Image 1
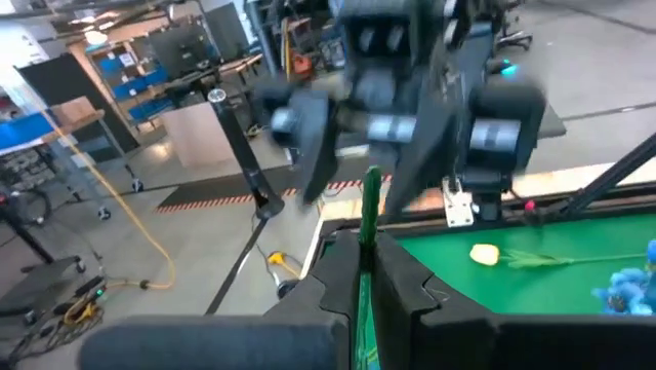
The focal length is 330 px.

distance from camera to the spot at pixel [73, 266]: 279.5 cm
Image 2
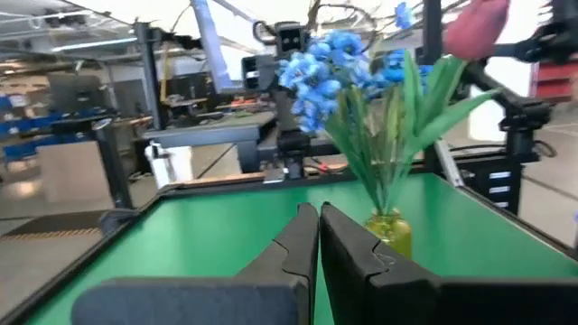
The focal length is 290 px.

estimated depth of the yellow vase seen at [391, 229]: 35.1 cm
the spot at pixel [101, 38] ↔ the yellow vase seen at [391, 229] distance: 554.4 cm
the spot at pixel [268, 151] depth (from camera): 105.0 cm
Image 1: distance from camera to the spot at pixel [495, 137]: 20.1 cm
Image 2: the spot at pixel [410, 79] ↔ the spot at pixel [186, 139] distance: 95.3 cm
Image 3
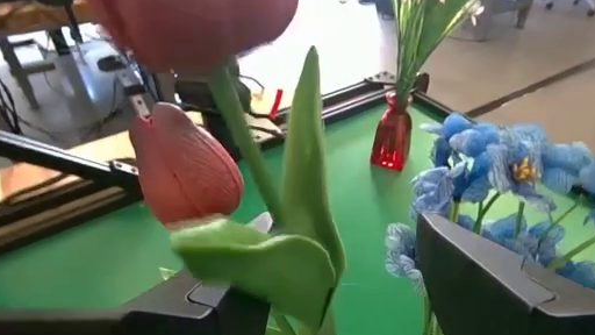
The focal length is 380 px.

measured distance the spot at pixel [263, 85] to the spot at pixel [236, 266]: 64.3 cm
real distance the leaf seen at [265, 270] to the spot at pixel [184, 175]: 7.3 cm
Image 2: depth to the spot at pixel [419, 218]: 53.5 cm
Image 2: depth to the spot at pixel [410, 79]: 26.5 cm
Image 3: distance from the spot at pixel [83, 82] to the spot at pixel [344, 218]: 242.3 cm
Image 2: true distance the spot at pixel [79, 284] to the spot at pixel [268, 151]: 69.3 cm
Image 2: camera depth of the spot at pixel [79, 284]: 44.7 cm
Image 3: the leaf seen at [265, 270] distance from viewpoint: 7.5 cm
